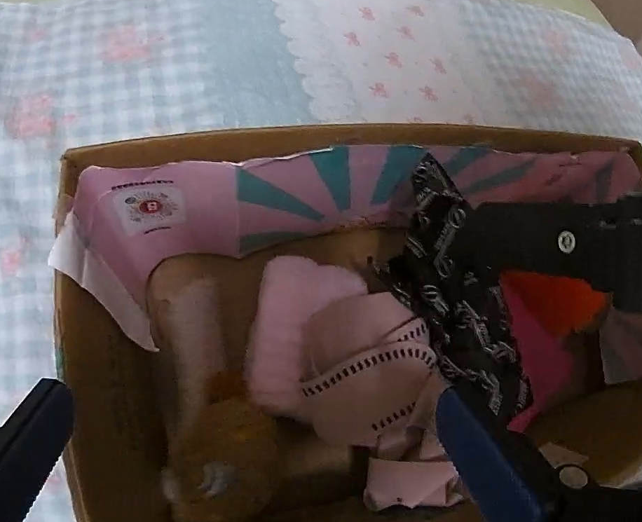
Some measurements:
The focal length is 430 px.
(1) What's the 3D distance the point at column 398, row 435 to the point at column 463, row 348?
1: 2.7 cm
2: 4.5 cm
Solution: 2
(2) Which object, the point at column 10, row 512 or the point at column 463, row 348, has more distance to the camera?
1: the point at column 10, row 512
2: the point at column 463, row 348
Solution: 2
(3) Where along the depth axis is the point at column 465, row 436, counting from the camera?
1: 12.9 cm
2: 9.2 cm
Solution: 2
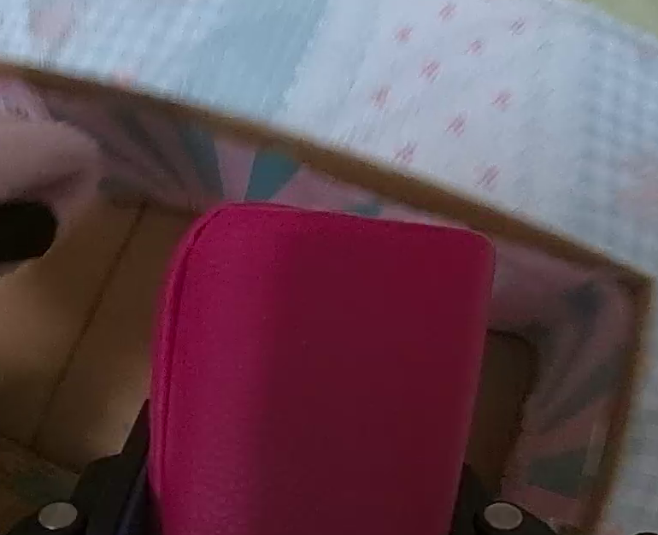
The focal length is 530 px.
(4) What's the 3D distance the point at column 410, row 312 to the point at column 108, row 29?
1: 20.8 cm
2: 56.5 cm
3: 93.2 cm
4: 34.3 cm
Solution: 4
(5) Which object, the point at column 314, row 149 or the point at column 650, row 45, has more distance to the camera?
1: the point at column 314, row 149
2: the point at column 650, row 45
Solution: 2
(6) Where along the depth axis is the point at column 108, row 29, counting from the camera?
1: 18.5 cm
2: 32.1 cm
3: 10.7 cm
Solution: 2
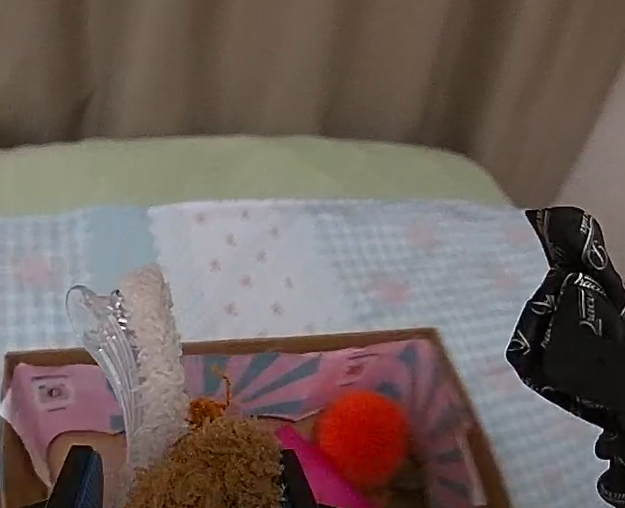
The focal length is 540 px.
(7) What's the 3D distance the point at column 604, row 367 to the point at column 172, row 18?
1: 16.8 cm
2: 31.9 cm
3: 114.3 cm
4: 60.4 cm
Solution: 4
(8) Which object, the point at column 172, row 18 or the point at column 472, row 60, has more distance to the camera?
1: the point at column 472, row 60
2: the point at column 172, row 18
Solution: 1
(9) Where along the depth axis is the point at column 143, row 189, counting from the camera?
1: 67.3 cm
2: 32.0 cm
Solution: 1
